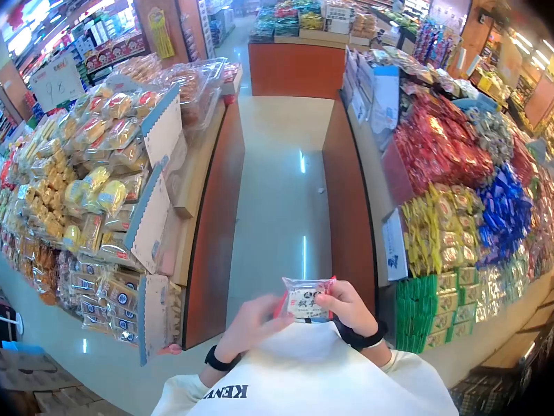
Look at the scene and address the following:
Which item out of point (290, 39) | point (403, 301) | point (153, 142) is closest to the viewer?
point (153, 142)

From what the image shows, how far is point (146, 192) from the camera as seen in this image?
44.9 centimetres

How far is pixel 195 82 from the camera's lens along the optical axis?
609 mm

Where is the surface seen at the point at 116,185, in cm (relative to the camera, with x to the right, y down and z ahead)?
(-37.5, -5.2, 39.2)

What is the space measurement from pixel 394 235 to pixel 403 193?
15.5cm

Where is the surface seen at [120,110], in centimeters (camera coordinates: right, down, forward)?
(-41.2, -25.6, 40.5)

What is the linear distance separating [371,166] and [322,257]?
965 millimetres

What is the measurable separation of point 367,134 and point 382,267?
0.614 meters

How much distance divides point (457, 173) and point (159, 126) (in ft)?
2.846

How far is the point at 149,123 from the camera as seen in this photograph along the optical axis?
408 mm

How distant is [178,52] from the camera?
1.782 meters

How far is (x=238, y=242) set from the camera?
5.245 ft

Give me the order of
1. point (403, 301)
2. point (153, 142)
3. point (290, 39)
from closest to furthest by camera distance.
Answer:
point (153, 142) → point (403, 301) → point (290, 39)

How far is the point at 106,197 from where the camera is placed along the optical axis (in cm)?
37.1

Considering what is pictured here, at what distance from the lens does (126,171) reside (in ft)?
1.553

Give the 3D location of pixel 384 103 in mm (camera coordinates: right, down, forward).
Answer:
(433, -414, 698)

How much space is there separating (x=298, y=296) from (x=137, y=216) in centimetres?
38.6

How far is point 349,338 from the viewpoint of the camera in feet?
1.033

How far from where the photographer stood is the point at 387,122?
2.301 ft

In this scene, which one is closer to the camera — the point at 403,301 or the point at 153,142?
the point at 153,142

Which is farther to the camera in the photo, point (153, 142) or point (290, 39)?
point (290, 39)

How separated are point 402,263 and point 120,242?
808mm
